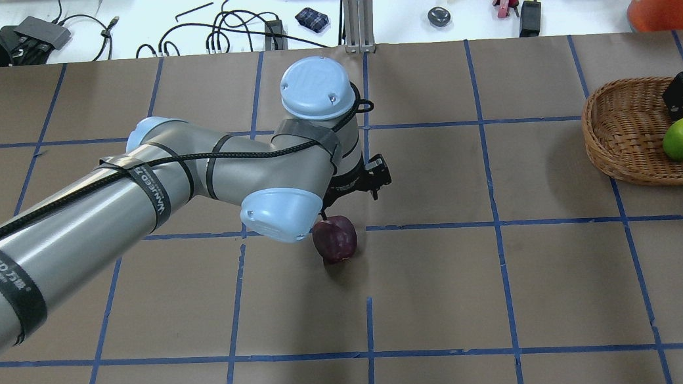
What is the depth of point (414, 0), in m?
1.236
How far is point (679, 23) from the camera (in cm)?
105.6
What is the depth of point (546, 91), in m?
0.992
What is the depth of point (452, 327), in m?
0.799
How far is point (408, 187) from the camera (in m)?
0.914
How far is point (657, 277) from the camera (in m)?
0.814
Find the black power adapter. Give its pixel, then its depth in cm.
(529, 23), 115.2 cm
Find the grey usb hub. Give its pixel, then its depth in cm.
(54, 36), 122.9 cm
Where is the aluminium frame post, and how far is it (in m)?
(357, 14), 0.972 m
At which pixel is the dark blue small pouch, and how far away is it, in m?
(312, 20), 1.208 m
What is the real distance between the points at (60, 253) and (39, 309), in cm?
4.2
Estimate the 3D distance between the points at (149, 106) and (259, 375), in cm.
66.8
